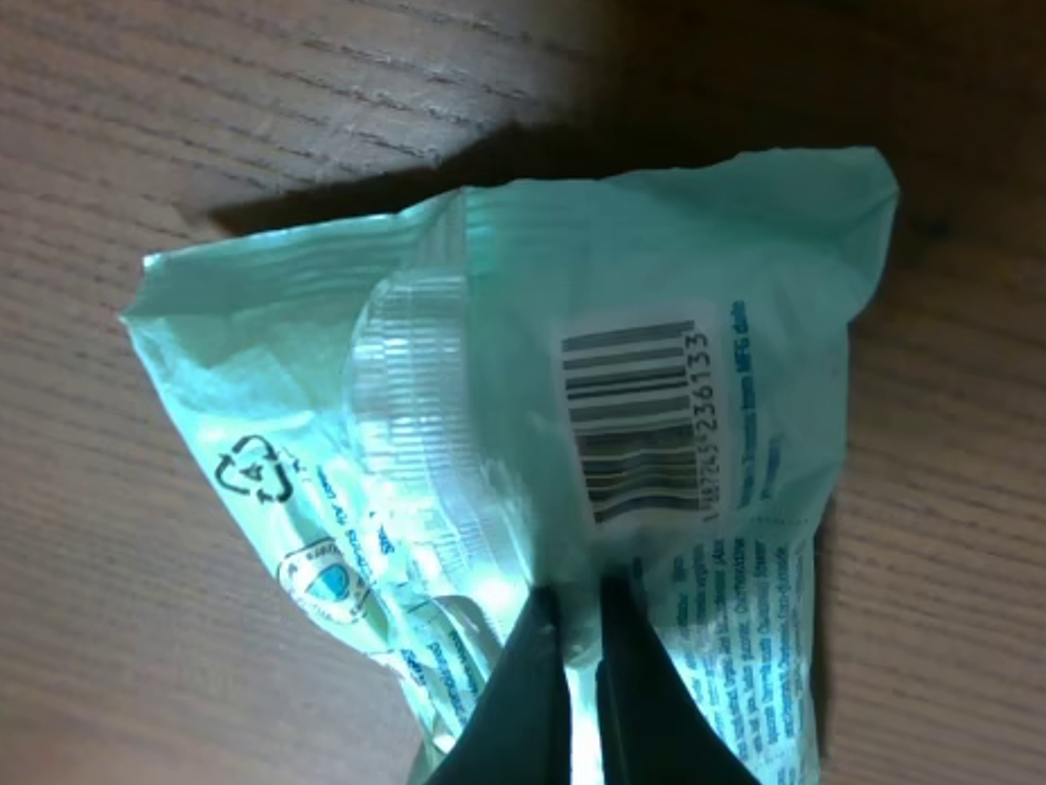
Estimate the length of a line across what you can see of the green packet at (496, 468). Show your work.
Physical span ≈ 7.8 cm
Edges: (201, 468), (839, 468)
Span in pixels = 839 - 201 = 638 px
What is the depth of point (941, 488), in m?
0.103
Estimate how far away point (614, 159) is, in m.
0.084
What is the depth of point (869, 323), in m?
0.091
